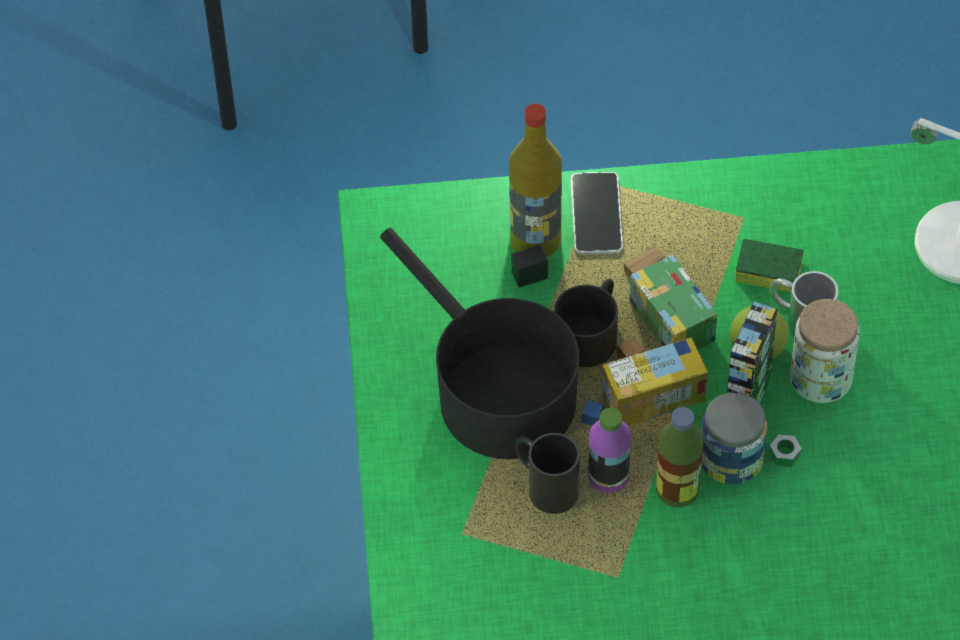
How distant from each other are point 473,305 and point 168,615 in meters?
0.880

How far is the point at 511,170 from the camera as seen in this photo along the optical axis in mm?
4250

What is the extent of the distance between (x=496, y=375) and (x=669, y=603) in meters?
0.439

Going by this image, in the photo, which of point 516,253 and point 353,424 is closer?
point 516,253

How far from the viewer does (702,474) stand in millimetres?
4177

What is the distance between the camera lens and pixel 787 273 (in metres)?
4.330

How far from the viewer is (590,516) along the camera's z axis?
13.586ft

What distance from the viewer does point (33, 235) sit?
5.180m

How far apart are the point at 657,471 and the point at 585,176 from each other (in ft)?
1.817

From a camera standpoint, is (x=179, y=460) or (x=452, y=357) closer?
(x=452, y=357)

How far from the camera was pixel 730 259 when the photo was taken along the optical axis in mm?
4385

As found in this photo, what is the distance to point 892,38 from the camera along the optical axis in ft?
17.708

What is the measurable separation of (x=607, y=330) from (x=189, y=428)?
0.996m

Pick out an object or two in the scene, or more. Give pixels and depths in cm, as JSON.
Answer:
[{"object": "jar", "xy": [824, 351], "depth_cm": 413.4}]

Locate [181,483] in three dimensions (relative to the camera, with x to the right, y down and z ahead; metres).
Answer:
(-0.489, 0.268, 4.889)

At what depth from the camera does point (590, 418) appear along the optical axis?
13.815ft

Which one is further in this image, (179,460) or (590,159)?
(590,159)

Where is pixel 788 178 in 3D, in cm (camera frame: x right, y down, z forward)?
(46.2, -21.2, 446.8)
